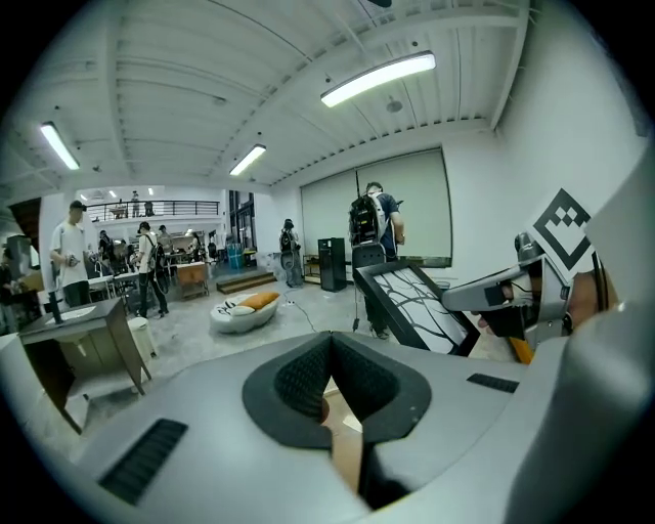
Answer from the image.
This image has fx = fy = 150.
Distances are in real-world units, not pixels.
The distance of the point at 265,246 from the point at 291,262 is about 7.1 feet.
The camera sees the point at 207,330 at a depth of 5.4 feet.
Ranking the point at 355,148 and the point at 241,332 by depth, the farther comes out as the point at 355,148.
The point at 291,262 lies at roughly 11.5 feet from the camera.
